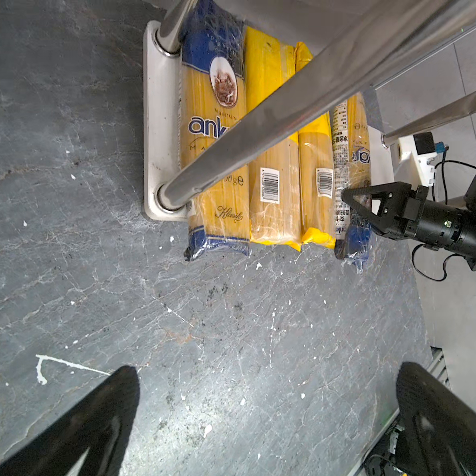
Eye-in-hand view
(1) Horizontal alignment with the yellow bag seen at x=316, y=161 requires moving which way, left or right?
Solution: My answer: right.
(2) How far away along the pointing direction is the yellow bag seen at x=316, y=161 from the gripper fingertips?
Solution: 29.8 cm along the approach axis.
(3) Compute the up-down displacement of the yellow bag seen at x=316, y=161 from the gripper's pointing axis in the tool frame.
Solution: Offset is 0.1 cm up.
